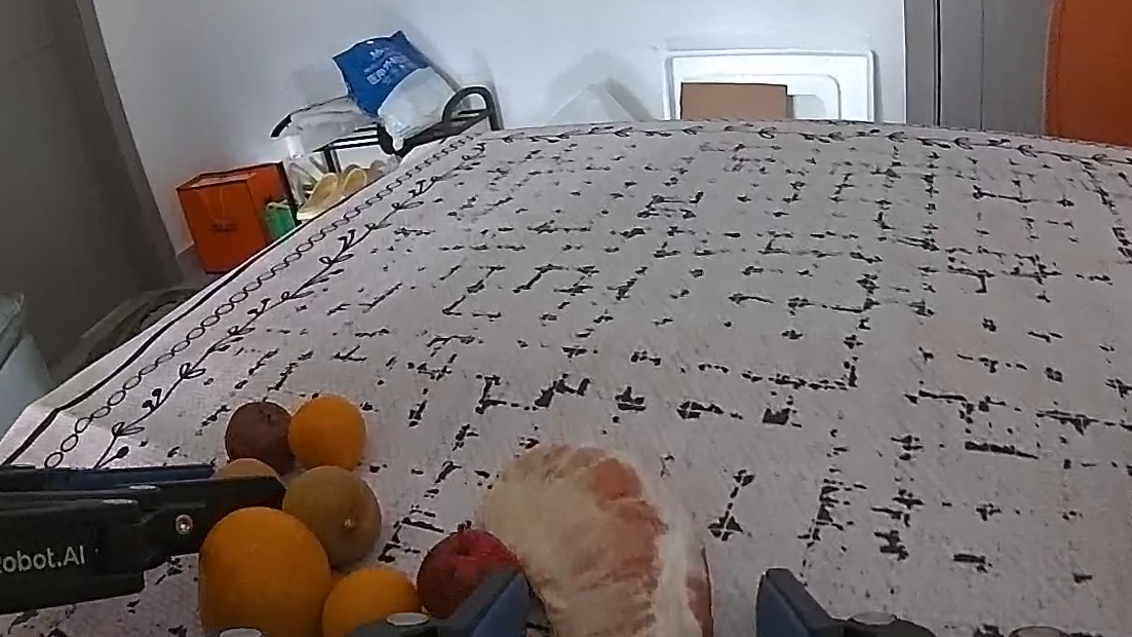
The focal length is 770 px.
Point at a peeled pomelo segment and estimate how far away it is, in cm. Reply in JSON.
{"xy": [609, 548], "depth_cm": 17.0}
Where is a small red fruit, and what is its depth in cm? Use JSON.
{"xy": [461, 561], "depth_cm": 17.0}
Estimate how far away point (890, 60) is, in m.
1.46
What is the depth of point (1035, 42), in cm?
131.2
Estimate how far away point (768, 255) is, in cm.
29.8
